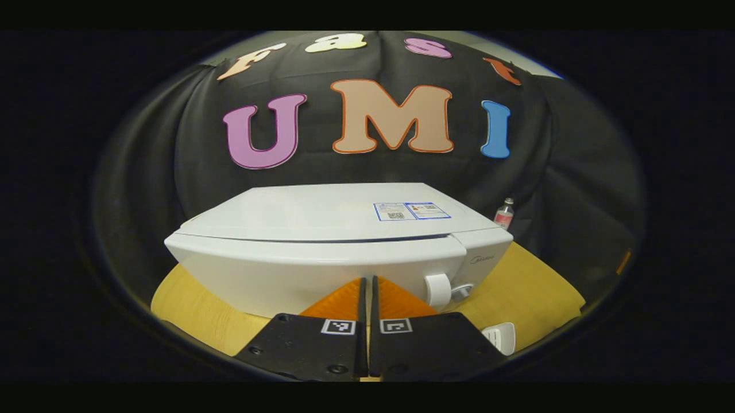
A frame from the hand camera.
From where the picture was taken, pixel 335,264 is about 129 mm away.
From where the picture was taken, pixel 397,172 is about 524 mm away.
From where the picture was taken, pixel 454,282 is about 174 mm away.
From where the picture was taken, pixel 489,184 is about 499 mm away.
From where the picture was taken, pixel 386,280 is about 128 mm away.
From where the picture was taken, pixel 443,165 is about 520 mm away.
